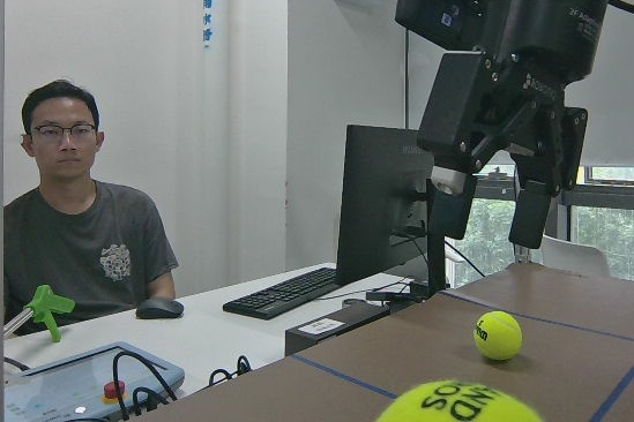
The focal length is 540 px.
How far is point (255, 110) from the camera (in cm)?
255.9
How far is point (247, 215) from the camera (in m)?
2.59
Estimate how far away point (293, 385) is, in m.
0.69
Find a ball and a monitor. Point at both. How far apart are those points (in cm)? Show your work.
Ball: at (499, 340), depth ≈ 75.7 cm
Monitor: at (383, 225), depth ≈ 117.1 cm
Gap in the image plane ≈ 18.3 cm
Depth gap = 117.1 - 75.7 = 41.4 cm
Total distance = √(gap in the image plane² + depth gap²) = √(18.3² + 41.4²) = 45.3 cm
